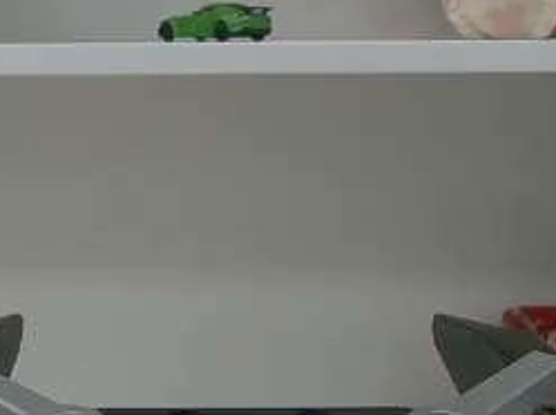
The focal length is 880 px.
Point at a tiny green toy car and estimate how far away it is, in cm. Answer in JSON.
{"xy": [215, 21], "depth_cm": 55.7}
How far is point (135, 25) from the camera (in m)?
0.74
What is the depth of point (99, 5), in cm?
73.7
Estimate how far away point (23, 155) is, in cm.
75.7
